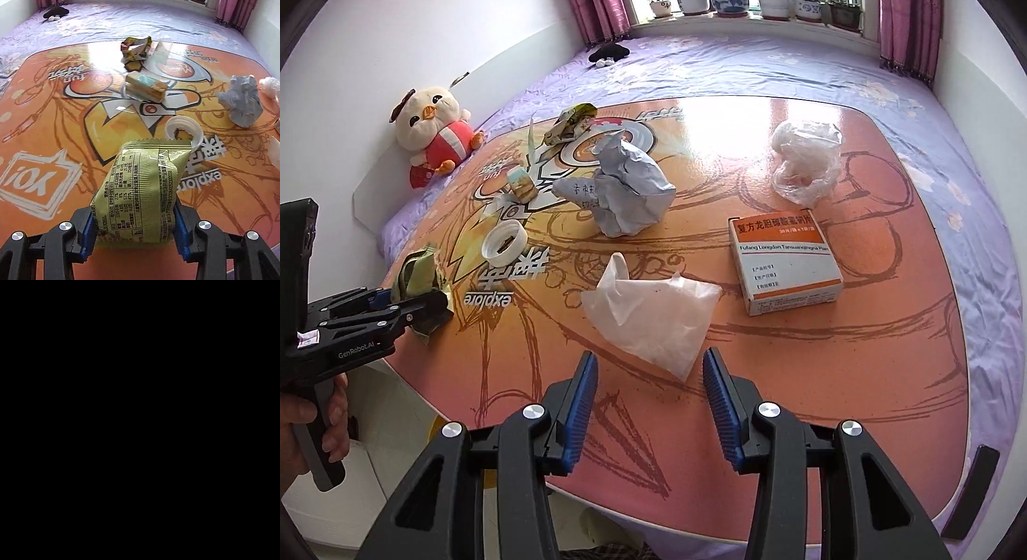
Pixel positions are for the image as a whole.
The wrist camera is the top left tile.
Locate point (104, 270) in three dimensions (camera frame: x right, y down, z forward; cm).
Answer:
(-2.6, 9.7, 9.5)

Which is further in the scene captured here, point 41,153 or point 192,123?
point 192,123

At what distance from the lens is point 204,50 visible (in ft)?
0.996

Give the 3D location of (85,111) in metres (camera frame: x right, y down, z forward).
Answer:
(-0.060, -0.033, 0.177)

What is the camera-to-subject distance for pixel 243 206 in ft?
0.425

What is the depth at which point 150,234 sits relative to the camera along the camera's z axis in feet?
0.272

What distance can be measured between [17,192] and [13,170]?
0.087 ft

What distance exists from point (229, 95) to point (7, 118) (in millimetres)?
277

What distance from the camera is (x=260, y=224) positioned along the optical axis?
0.119 meters

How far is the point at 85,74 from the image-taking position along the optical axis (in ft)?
0.715

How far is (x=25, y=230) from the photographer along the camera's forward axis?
10.2cm

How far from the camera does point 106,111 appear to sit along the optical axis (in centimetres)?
17.8

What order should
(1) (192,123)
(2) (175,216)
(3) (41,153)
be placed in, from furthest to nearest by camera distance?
(1) (192,123) → (3) (41,153) → (2) (175,216)

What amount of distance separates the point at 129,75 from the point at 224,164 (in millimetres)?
144

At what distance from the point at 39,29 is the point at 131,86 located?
1.316 m

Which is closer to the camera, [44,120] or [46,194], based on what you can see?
[46,194]

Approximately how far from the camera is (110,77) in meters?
0.216
